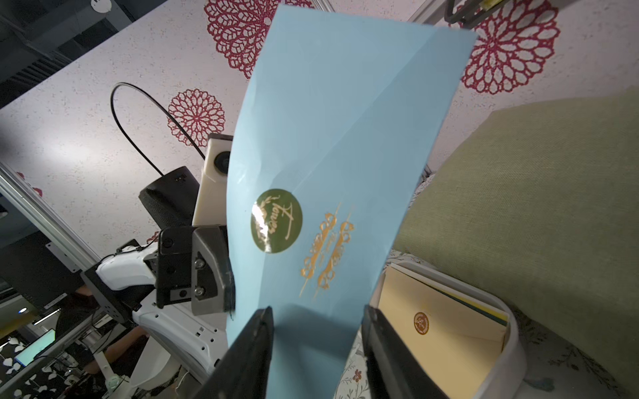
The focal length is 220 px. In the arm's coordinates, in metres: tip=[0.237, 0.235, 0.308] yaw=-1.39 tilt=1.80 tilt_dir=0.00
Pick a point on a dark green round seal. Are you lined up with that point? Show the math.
Dark green round seal: pixel (277, 221)
Going straight down, the gripper lands at: (318, 323)
Offset right in the picture ~ 0.006 m, after correcting for the viewing angle (in raw pixels, the point is left of the landing spot)
Offset up in the picture ~ 0.018 m
Picture right, in the arm's axes = (cos(yaw), sin(yaw)) = (cos(-1.39), sin(-1.39)) = (0.180, -0.984)
Picture up, in the arm's axes = (-sin(yaw), cos(yaw)) = (0.984, 0.180)
Move = offset right * picture right + offset up * picture up = 0.006 * (0.180, -0.984) + 0.018 * (0.984, 0.180) = (0.019, -0.003) m
Goal = tip + move = (0.237, 0.235) + (0.019, -0.003) = (0.256, 0.232) m
Length of the move = sqrt(0.019**2 + (-0.003)**2) = 0.019 m
Lined up (within 0.02 m)? 0.019 < 0.02, so yes
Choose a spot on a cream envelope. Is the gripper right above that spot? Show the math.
Cream envelope: pixel (439, 331)
Going straight down, the gripper lands at: (318, 323)
Offset right in the picture ~ 0.039 m
Offset up in the picture ~ 0.200 m, after correcting for the viewing angle (in raw pixels, the point is below the landing spot)
Picture right, in the arm's axes = (cos(yaw), sin(yaw)) = (cos(-1.39), sin(-1.39)) = (0.180, -0.984)
Picture up, in the arm's axes = (-sin(yaw), cos(yaw)) = (0.984, 0.180)
Move = offset right * picture right + offset up * picture up = 0.039 * (0.180, -0.984) + 0.200 * (0.984, 0.180) = (0.204, -0.002) m
Goal = tip + move = (0.237, 0.235) + (0.204, -0.002) = (0.441, 0.233) m
Length of the move = sqrt(0.204**2 + (-0.002)**2) = 0.204 m
Lined up (within 0.02 m)? 0.204 >= 0.02, so no
